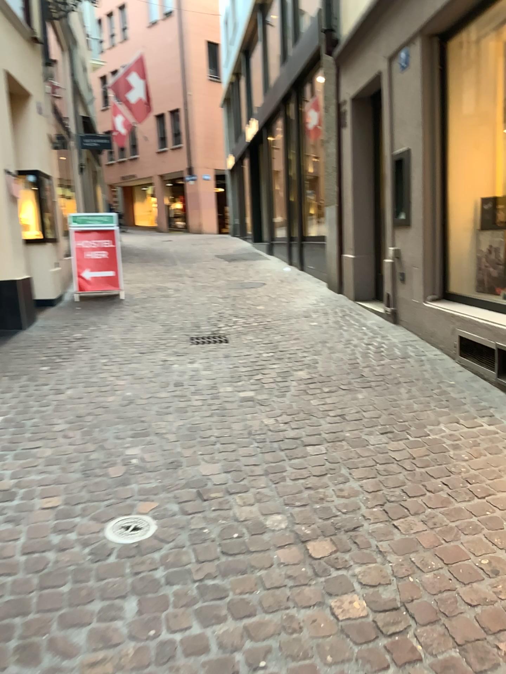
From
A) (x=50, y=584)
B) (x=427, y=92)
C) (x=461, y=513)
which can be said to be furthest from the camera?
(x=427, y=92)

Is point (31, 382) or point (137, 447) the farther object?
point (31, 382)

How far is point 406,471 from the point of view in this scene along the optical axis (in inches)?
105

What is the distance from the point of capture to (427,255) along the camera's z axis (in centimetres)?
471

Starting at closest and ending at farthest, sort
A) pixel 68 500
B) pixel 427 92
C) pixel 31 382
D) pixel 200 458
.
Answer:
pixel 68 500 < pixel 200 458 < pixel 31 382 < pixel 427 92

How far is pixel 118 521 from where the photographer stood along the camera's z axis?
2.33 metres

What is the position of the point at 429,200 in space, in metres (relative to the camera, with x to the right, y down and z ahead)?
(1.46, -1.06, 4.62)

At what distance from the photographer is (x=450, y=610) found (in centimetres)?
179

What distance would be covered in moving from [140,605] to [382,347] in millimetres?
3391

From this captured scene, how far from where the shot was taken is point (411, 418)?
10.7 ft

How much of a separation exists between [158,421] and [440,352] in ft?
7.97

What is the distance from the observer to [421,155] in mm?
4574

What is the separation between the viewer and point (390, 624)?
1755mm

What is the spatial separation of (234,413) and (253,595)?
1.66 meters

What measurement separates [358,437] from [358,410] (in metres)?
0.39

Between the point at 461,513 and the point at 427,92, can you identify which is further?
the point at 427,92

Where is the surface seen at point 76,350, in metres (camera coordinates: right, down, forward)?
(-1.54, 0.18, 4.95)

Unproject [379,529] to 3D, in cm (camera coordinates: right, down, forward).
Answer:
(50, 79, 223)

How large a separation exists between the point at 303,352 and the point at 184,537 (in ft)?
8.74

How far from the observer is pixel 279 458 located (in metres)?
2.89

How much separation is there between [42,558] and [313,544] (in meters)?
1.02

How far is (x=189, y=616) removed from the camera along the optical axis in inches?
70.4

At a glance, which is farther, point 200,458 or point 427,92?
point 427,92
